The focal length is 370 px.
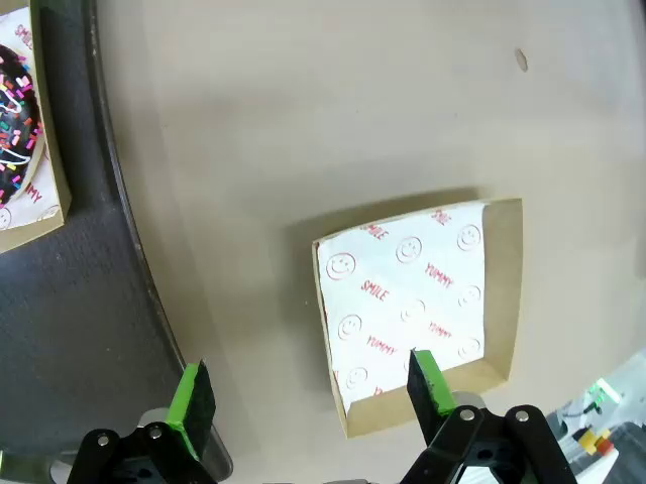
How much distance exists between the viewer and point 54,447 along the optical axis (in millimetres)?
220

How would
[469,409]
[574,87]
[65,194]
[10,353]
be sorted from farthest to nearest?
[574,87] > [10,353] > [65,194] > [469,409]

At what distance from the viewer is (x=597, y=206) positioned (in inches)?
10.17

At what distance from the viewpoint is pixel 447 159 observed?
21.6 cm

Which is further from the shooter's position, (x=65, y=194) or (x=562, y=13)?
(x=562, y=13)

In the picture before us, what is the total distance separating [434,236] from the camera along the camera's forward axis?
221mm

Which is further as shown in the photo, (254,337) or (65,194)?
(254,337)

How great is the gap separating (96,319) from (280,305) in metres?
0.117

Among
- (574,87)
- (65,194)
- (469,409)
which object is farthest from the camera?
(574,87)

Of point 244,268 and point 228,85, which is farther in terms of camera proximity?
point 244,268

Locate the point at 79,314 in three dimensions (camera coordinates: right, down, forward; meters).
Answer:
(-0.148, 0.040, 0.193)

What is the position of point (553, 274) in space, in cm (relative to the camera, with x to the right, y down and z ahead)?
(20.2, 2.2, 26.7)

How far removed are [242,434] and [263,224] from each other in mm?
161

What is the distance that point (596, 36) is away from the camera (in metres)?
0.211

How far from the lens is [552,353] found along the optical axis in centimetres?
29.8

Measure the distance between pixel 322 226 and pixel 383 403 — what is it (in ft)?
0.454

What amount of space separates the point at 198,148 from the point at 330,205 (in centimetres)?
8.1

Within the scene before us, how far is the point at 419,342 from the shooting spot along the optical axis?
0.249 meters

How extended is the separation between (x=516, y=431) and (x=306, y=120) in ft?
0.575

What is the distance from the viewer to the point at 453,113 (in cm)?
20.8

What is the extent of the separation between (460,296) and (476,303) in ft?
0.053

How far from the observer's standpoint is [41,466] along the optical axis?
0.720 ft

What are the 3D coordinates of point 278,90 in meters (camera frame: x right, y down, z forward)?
(-0.021, -0.086, 0.185)
